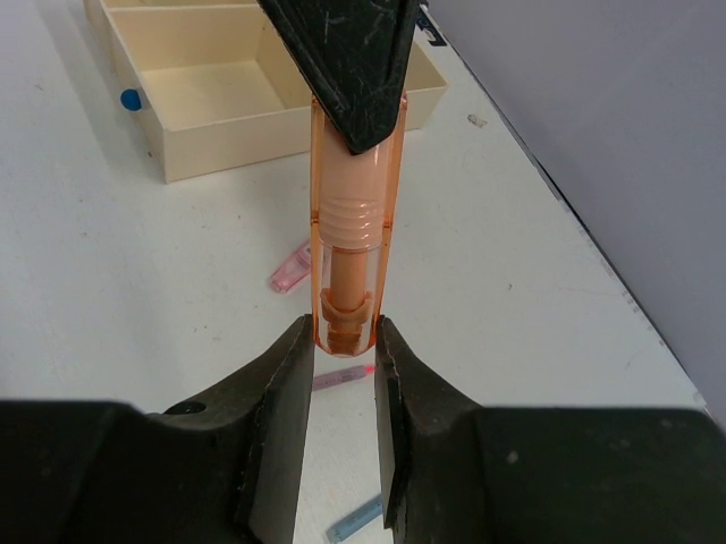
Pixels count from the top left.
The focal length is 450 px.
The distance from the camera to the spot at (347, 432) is 37 centimeters.
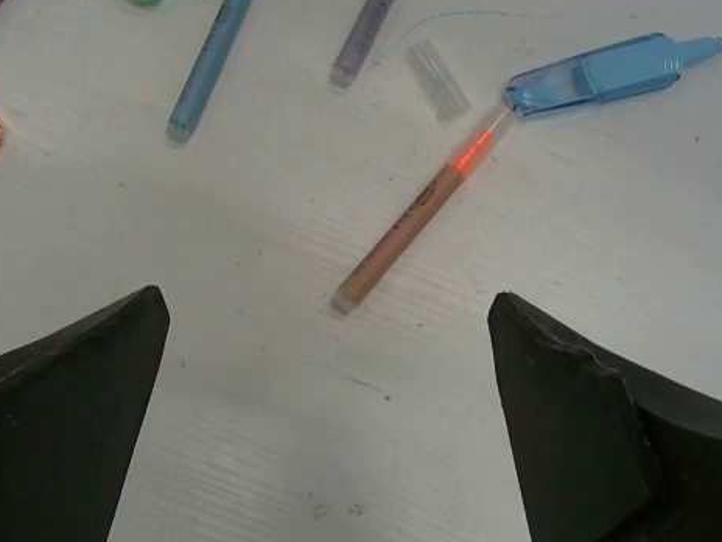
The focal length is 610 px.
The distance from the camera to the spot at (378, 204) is 28 centimeters.
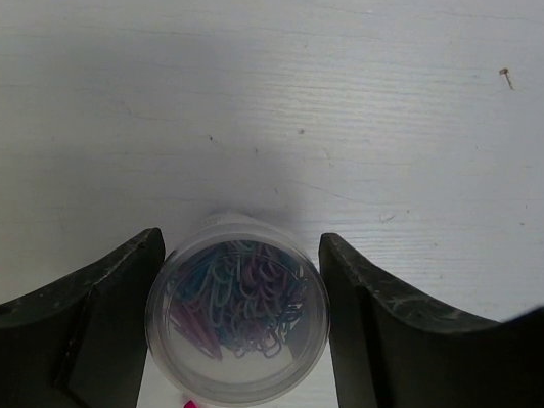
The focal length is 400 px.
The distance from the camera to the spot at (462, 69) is 17 centimeters.
